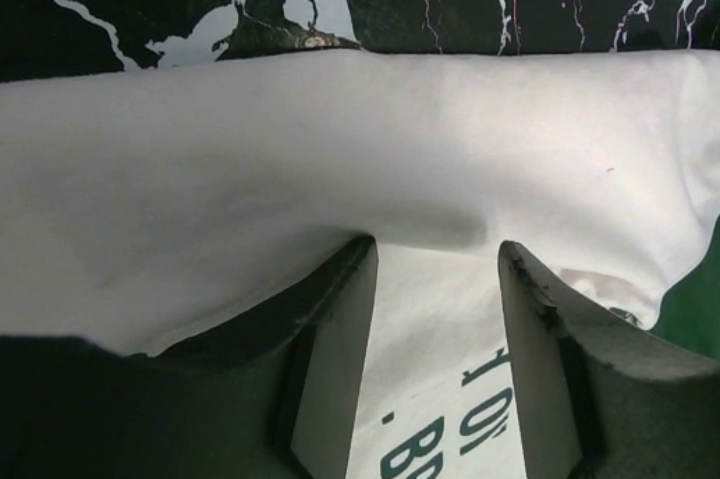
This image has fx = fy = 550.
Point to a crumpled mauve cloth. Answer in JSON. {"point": null}
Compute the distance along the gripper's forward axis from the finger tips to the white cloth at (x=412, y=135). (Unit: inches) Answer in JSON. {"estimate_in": 0.9}
